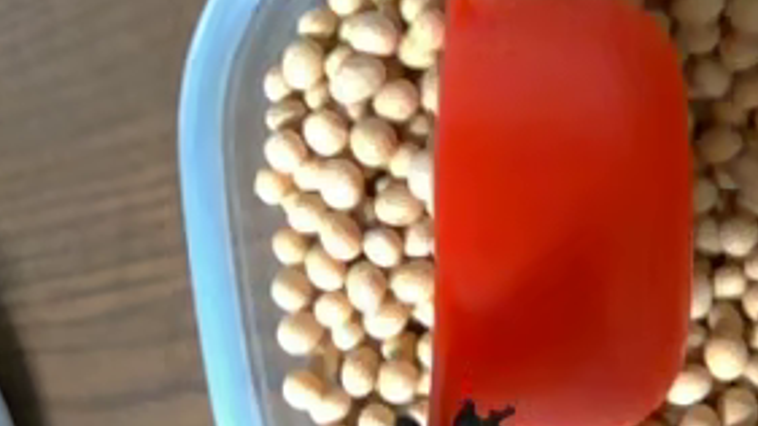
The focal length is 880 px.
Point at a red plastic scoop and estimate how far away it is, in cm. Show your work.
Position in the image: (565, 163)
Endpoints: (438, 245), (692, 253)
Apparent size = √((692 - 438)² + (253 - 245)²) = 254 px
Actual size ≈ 3.4 cm
Distance from the camera = focal length × actual size / apparent size = 880 × 3.4 / 254 = 11.8 cm
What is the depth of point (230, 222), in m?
0.137
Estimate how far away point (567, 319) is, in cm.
10.8
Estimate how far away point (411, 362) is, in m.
0.137
